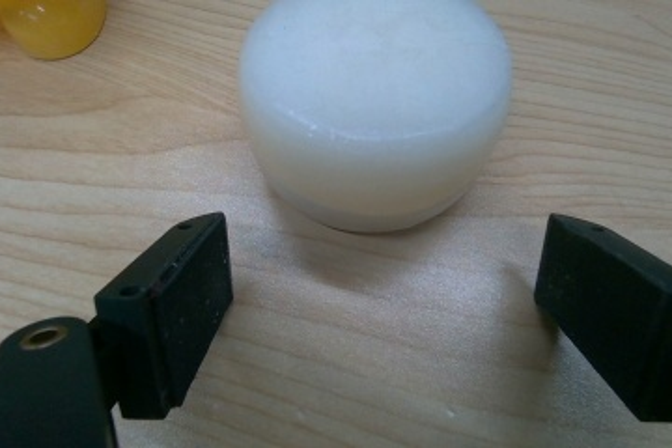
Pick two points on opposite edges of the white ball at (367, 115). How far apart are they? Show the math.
Real size ≈ 5.8 cm
Opposite edges: (243, 115), (504, 115)
Size in pixels = 504 − 243 = 261 px
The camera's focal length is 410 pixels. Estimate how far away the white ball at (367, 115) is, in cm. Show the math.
Depth = focal length × real size / size in pixels = 410 × 5.8 / 261 = 9.1 cm
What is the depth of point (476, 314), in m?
0.101
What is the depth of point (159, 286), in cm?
6.3
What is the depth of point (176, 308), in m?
0.066
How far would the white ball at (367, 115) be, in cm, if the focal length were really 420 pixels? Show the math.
Depth = focal length × real size / size in pixels = 420 × 5.8 / 261 = 9.3 cm
